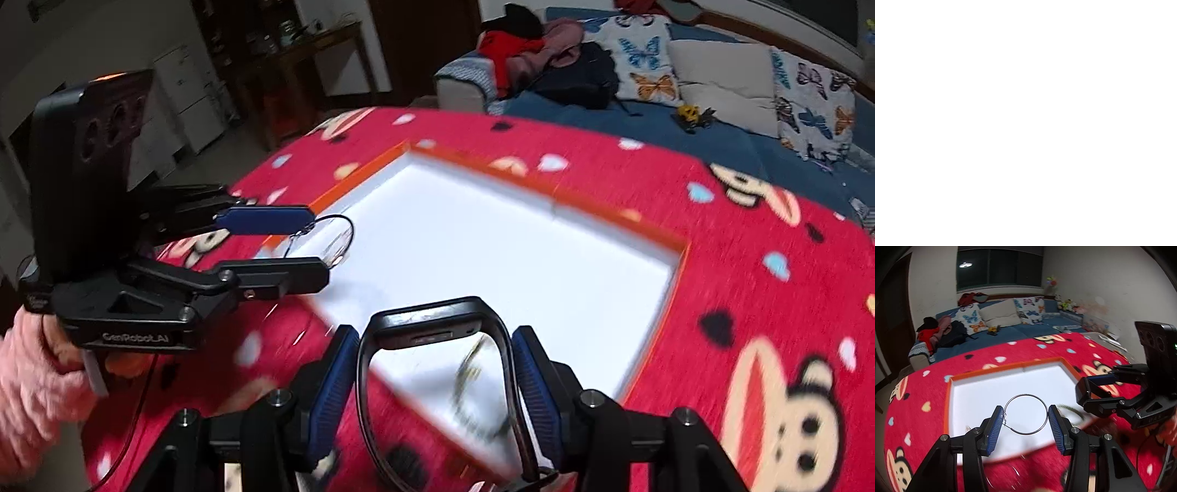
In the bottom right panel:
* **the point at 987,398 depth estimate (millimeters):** 232
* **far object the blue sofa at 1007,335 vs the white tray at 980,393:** blue sofa
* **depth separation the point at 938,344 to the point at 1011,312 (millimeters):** 570
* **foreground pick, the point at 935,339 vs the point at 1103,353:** point at 1103,353
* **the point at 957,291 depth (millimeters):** 1401
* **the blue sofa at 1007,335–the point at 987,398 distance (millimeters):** 1178
